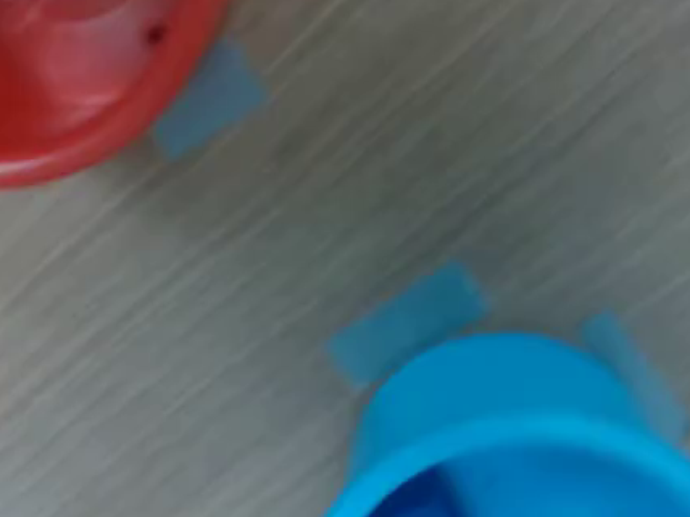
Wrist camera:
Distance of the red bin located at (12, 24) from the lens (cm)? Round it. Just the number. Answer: 25
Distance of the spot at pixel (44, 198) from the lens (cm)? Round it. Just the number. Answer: 27
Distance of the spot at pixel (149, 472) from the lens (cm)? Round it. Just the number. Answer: 29
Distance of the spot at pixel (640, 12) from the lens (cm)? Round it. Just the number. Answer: 25
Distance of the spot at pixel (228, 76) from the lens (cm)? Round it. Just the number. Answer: 26
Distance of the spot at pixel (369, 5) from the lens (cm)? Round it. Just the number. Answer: 25
